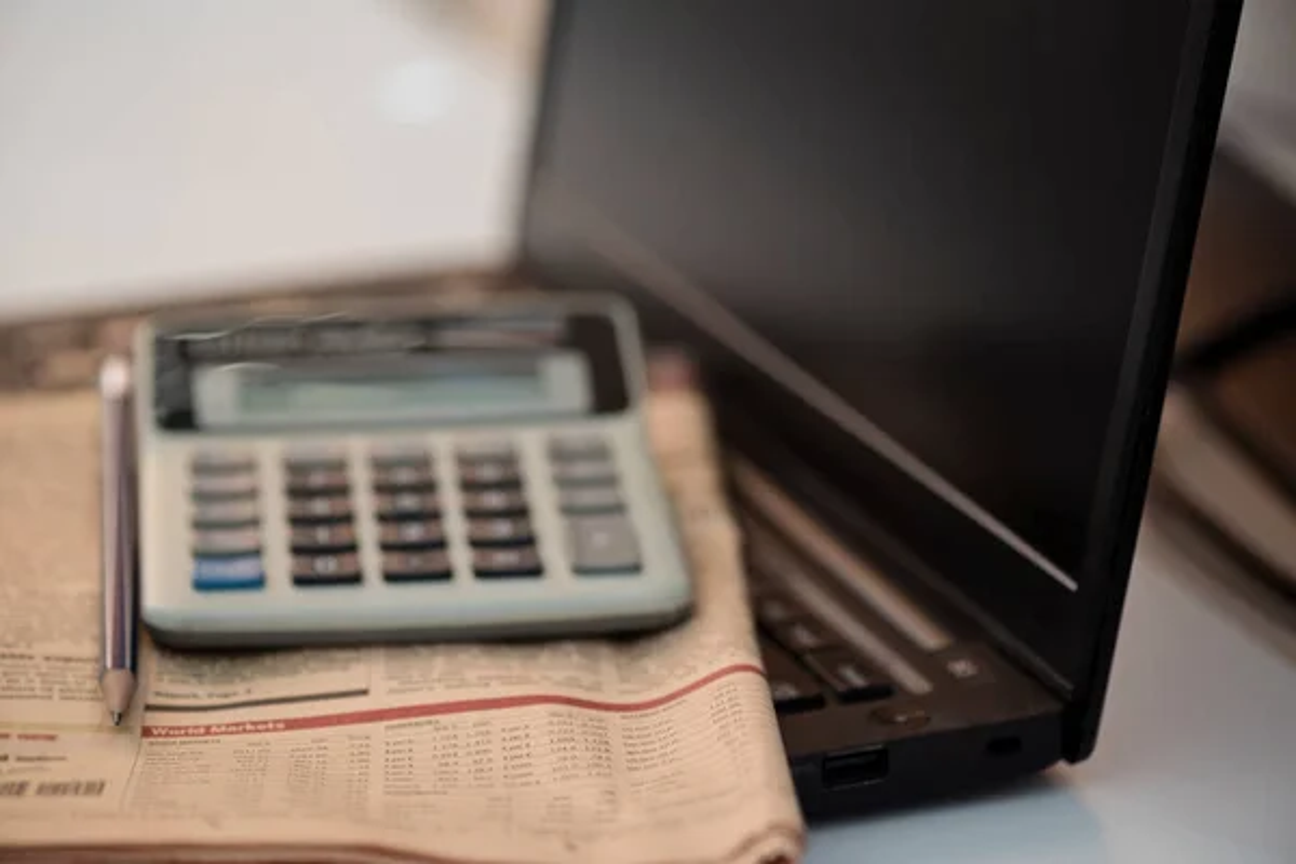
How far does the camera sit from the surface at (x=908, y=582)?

About 50.6 cm.

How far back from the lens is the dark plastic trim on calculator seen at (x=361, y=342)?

The camera is 53.5 cm from the dark plastic trim on calculator seen at (x=361, y=342).

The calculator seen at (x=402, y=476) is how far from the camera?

Close to 50.5 cm.

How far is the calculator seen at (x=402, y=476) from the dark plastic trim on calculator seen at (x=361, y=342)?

Straight line: 4.2 cm.

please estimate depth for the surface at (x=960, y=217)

Roughly 48.0 cm.

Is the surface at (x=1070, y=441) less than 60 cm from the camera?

Yes

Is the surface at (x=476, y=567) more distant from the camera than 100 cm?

No

